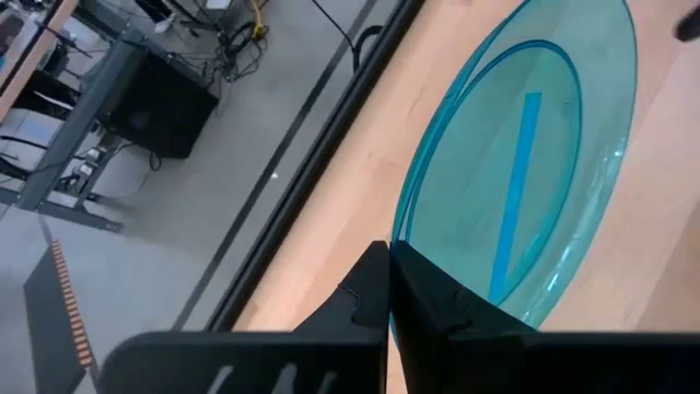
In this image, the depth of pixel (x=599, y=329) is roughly 0.23m.
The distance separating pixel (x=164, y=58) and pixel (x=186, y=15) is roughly 0.91m.
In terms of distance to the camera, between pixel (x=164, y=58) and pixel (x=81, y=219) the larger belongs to pixel (x=81, y=219).
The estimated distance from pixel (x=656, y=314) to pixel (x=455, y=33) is 0.30m.
